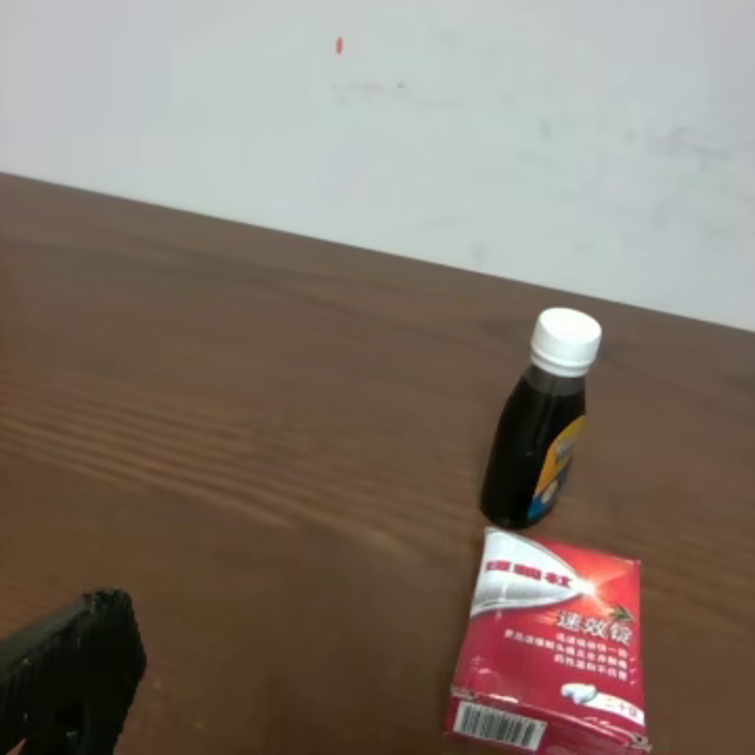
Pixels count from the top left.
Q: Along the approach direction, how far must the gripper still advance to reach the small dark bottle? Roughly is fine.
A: 209 millimetres
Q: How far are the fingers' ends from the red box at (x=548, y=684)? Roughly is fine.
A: 164 millimetres
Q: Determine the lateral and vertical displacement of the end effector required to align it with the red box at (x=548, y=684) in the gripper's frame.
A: right 36 millimetres; down 129 millimetres
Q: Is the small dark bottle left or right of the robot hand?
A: right
